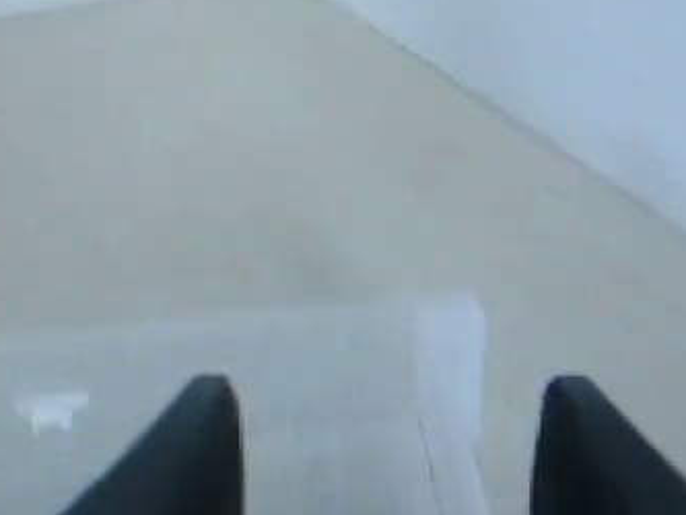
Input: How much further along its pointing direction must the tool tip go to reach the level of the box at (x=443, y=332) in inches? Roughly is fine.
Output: 11
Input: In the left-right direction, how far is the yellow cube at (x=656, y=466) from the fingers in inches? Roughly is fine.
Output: yellow cube not found
